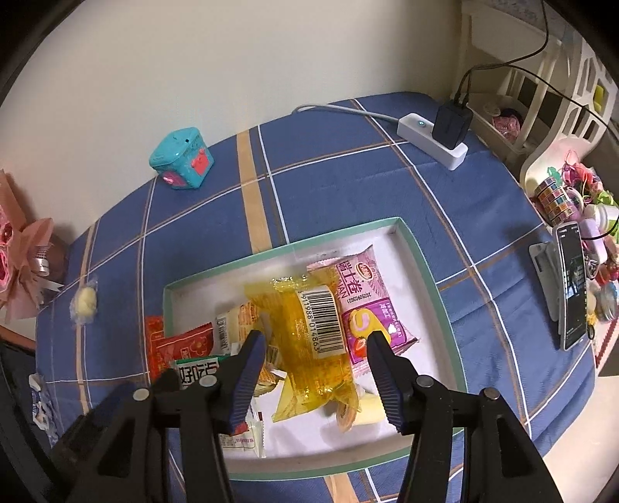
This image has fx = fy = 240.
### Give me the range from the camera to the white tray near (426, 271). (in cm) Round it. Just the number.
22

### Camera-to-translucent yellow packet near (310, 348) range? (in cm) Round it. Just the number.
15

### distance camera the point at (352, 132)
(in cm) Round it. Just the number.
34

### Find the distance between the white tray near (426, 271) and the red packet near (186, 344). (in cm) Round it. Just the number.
25

